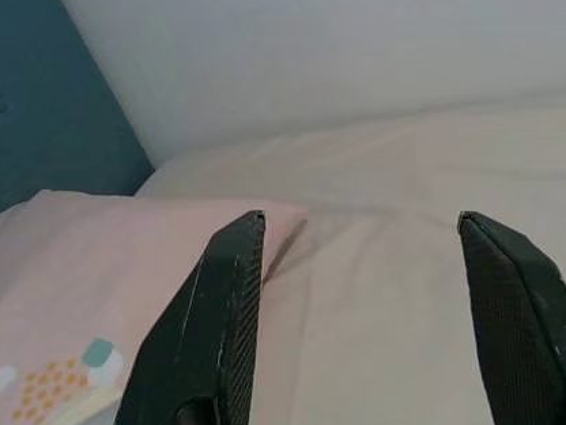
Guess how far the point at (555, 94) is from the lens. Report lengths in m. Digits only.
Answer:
0.74
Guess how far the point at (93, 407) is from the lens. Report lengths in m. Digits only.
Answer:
0.44
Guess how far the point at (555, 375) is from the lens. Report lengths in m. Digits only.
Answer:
0.07
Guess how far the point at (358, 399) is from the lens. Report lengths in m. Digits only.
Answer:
0.49
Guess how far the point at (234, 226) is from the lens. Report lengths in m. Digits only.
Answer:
0.10
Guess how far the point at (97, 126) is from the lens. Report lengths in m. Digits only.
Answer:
0.88
